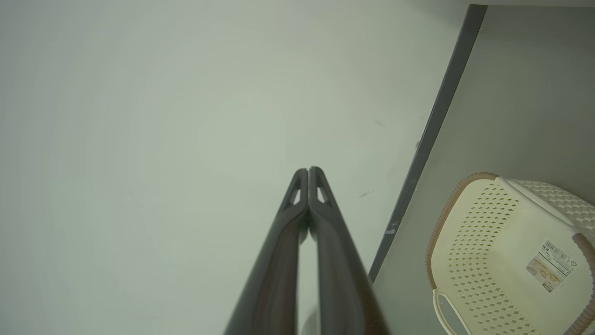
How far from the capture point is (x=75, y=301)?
795 millimetres

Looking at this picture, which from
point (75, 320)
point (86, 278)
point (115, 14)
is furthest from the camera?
point (75, 320)

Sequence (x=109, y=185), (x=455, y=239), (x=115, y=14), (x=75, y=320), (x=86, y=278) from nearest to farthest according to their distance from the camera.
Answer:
(x=115, y=14) → (x=455, y=239) → (x=109, y=185) → (x=86, y=278) → (x=75, y=320)

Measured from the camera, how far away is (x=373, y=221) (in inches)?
32.70

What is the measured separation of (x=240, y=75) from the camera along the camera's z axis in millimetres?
479

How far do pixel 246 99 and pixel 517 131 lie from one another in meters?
0.545

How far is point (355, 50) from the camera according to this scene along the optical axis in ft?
1.587

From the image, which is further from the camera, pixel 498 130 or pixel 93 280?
pixel 93 280

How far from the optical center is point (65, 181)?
52.8 cm

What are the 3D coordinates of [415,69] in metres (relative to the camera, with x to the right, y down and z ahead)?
(0.269, -0.219, 0.527)

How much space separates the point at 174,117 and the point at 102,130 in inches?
5.97

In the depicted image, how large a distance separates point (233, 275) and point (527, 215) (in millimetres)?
869

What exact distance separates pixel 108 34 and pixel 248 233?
0.612 m

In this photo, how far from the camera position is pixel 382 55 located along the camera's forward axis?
49.9cm

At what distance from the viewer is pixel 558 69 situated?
0.360 m

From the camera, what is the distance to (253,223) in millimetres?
735

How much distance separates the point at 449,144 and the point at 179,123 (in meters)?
0.666

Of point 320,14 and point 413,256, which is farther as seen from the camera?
point 413,256

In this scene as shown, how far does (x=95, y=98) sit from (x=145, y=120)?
0.093m

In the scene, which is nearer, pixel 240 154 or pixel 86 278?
pixel 240 154

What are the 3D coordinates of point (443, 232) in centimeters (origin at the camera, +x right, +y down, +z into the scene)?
(28.3, 13.2, 44.8)

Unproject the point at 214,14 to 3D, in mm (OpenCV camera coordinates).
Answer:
(-148, -269, 410)

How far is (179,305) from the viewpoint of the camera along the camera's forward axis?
0.947 metres
